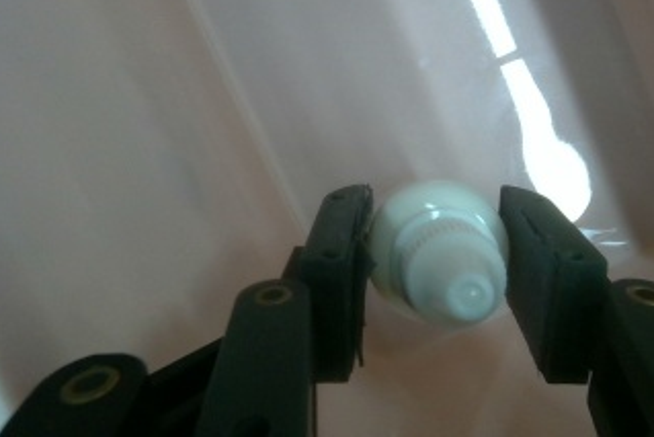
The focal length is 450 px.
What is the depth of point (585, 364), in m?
0.075
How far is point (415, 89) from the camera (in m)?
0.169
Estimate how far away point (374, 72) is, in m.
0.169
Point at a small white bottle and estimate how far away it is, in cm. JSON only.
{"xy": [437, 245], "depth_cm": 7.9}
